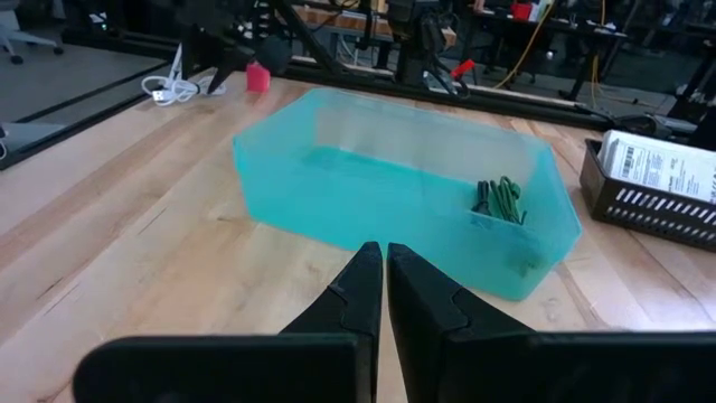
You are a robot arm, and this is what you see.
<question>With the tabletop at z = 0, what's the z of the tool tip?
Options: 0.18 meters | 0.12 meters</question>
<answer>0.12 meters</answer>
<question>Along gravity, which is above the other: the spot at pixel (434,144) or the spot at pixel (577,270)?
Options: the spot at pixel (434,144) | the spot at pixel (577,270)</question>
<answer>the spot at pixel (434,144)</answer>
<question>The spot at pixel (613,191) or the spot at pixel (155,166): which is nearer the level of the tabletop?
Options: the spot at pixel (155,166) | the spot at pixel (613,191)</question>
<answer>the spot at pixel (155,166)</answer>
